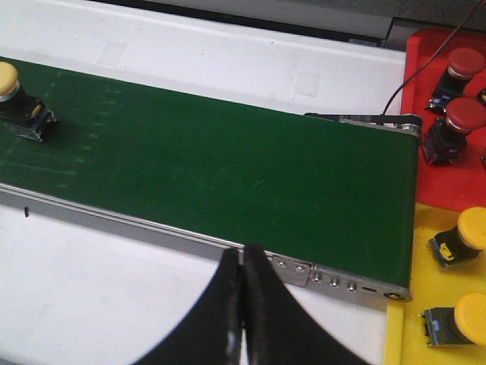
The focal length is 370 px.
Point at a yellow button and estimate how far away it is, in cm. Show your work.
Pixel: (469, 311)
Edge pixels: (470, 293), (470, 339)
Size in the image = 339 − 293 = 46 px
Actual size ≈ 3.3 cm
Distance from the camera = focal length × actual size ÷ size in the image = 370 × 3.3 ÷ 46 = 26.5 cm
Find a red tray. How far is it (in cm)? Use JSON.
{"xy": [454, 186], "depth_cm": 40.9}
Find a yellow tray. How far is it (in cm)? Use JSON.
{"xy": [436, 288], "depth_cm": 35.9}
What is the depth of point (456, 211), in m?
0.365
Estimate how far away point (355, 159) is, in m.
0.355
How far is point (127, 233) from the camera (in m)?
0.401
